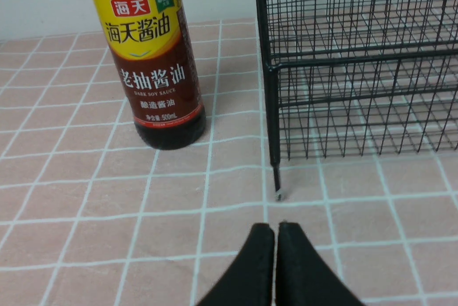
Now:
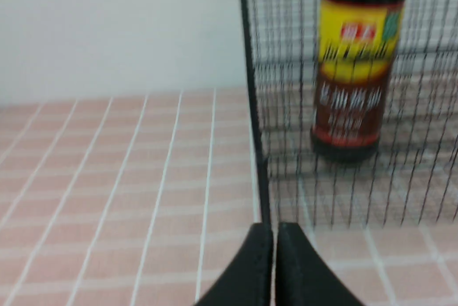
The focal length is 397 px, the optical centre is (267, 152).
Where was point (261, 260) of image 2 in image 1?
on the gripper
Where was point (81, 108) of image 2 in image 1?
[81, 42]
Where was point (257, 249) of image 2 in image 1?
on the gripper
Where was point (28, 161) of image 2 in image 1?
[28, 94]
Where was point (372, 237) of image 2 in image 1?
[386, 168]
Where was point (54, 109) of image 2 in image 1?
[54, 44]
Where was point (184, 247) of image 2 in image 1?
[191, 176]
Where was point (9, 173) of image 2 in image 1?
[9, 106]
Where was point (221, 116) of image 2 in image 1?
[228, 51]
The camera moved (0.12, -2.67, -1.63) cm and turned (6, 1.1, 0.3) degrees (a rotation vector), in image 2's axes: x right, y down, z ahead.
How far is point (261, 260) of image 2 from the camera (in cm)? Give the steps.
Same point in image 1: it moves with the camera, so can't triangulate
Depth ≈ 9.1 cm
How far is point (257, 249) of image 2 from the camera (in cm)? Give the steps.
Same point in image 1: it moves with the camera, so can't triangulate
Depth ≈ 9.6 cm
